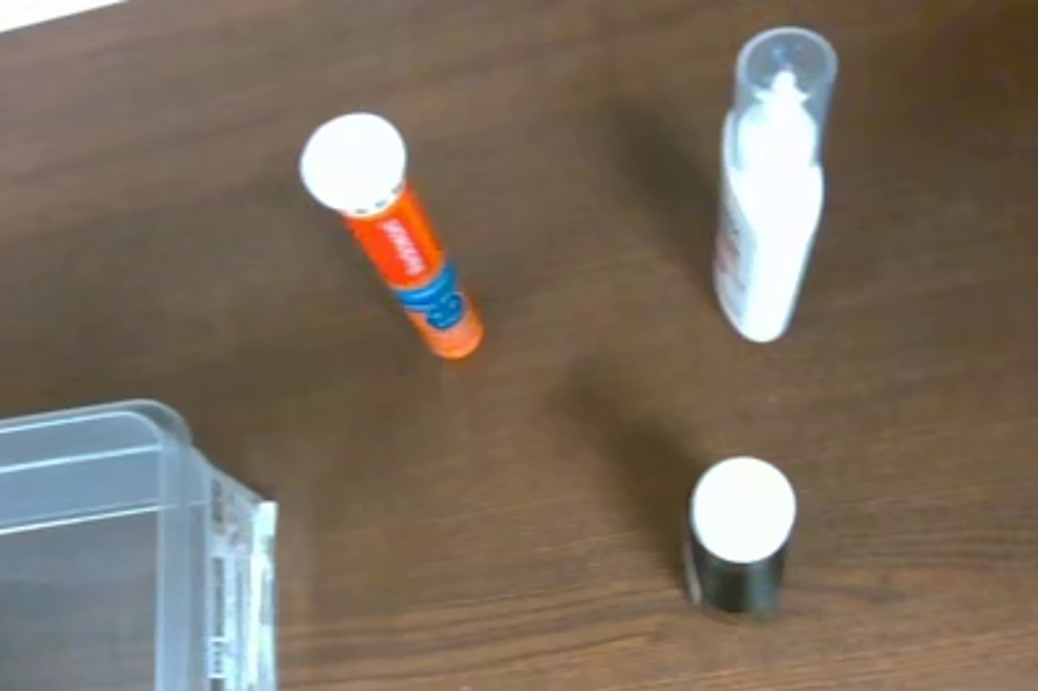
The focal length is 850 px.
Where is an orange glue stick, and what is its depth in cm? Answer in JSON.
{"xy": [353, 160], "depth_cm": 28.0}
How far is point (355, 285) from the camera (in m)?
0.424
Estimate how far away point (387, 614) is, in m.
0.376
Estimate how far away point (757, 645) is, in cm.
35.1
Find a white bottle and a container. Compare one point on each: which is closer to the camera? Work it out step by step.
White bottle: at (788, 61), depth ≈ 26.9 cm
Container: at (6, 574), depth ≈ 40.6 cm
Compare the depths: 26.9 < 40.6
Answer: white bottle
